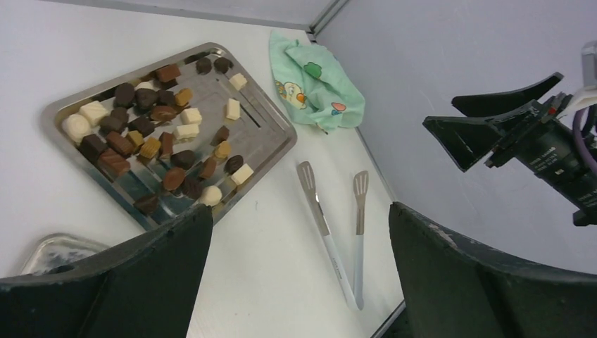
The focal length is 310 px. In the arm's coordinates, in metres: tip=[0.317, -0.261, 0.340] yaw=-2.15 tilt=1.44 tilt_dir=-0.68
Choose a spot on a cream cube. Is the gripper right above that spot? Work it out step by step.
Cream cube: pixel (92, 110)
Spot straight below the gripper: (152, 291)
Error right in the picture: about -0.128 m
Error up in the picture: about 0.215 m
Picture right, in the arm's axes = (cos(yaw), sin(yaw)) = (cos(-2.15), sin(-2.15)) = (-0.547, -0.837)
Picture up, in the arm's axes = (-sin(yaw), cos(yaw)) = (0.837, -0.547)
Move = error right * picture right + error up * picture up = -0.128 * (-0.547, -0.837) + 0.215 * (0.837, -0.547) = (0.250, -0.010) m
Target = tip + move = (0.317, -0.261) + (0.250, -0.010) = (0.567, -0.271) m
Distance to move = sqrt(0.250^2 + (-0.010)^2) = 0.250 m
Lined up (within 0.02 m)? 0.250 >= 0.02, so no
